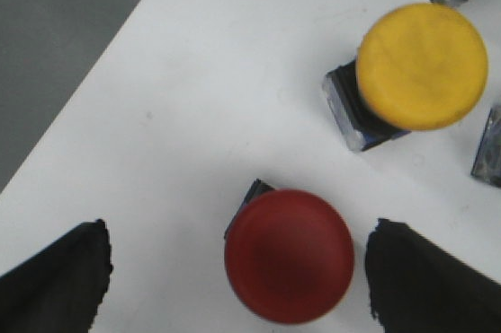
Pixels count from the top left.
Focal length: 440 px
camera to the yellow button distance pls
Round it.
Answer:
It's about 13 cm away.
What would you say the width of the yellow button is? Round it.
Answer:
Probably around 4 cm.
